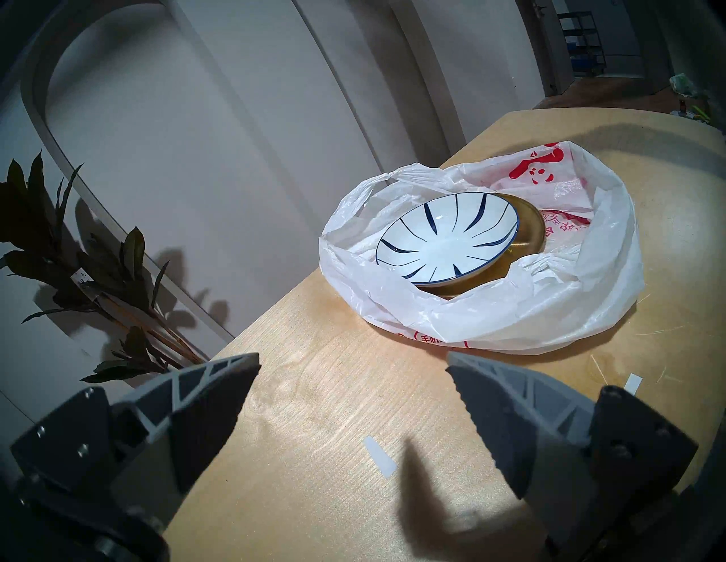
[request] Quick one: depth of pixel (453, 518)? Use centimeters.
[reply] 18.0 cm
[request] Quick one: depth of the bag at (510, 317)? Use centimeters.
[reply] 19.8 cm
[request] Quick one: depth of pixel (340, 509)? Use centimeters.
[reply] 22.1 cm
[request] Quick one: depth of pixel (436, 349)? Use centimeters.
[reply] 30.1 cm
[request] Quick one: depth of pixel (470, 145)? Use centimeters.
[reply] 67.0 cm
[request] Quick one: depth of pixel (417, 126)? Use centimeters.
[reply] 198.2 cm
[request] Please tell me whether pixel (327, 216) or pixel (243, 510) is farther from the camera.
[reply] pixel (327, 216)
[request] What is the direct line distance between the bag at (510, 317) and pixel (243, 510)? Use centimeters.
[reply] 32.8 cm
